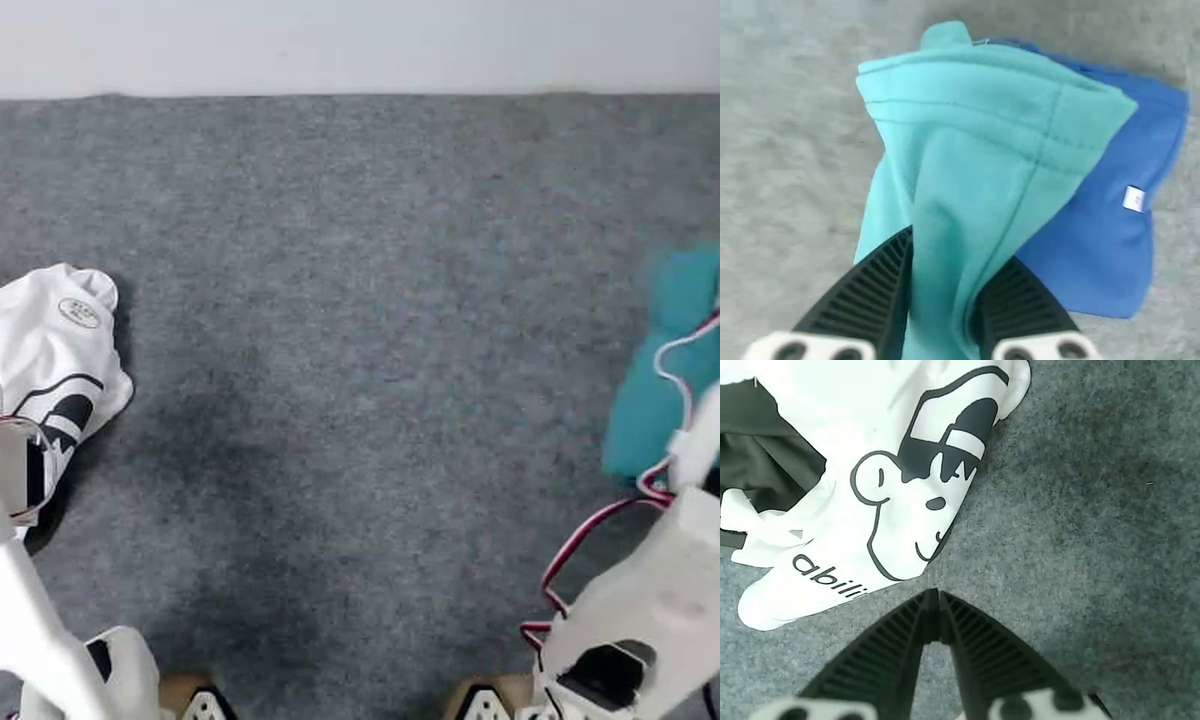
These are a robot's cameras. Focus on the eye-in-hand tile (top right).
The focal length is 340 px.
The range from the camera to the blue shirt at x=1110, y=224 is 22.1 centimetres.
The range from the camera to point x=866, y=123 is 23.1 centimetres.
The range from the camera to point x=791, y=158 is 23.2 centimetres.
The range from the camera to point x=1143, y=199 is 22.1 centimetres.
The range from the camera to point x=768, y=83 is 22.4 centimetres.
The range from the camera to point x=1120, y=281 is 22.5 centimetres.
